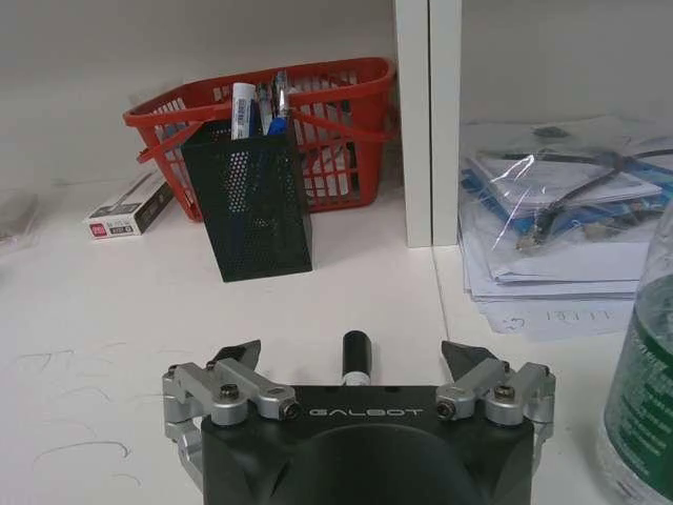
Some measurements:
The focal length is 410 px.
The distance between the lens and the black pen at pixel (355, 359) is 8.6 in.
The range from the camera to the spot at (342, 391) is 5.5 in.
The spot at (226, 15) appears at a camera distance of 18.4 in.
Of the spot at (333, 246) and the spot at (180, 413), the more remote from the camera is the spot at (333, 246).
The straight-line distance between the black pen at pixel (355, 359) and the spot at (333, 246) is 5.8 in.
The camera depth at the spot at (649, 74) is 17.9 in.
Measured from the camera, the spot at (323, 360) is 9.5 in away.
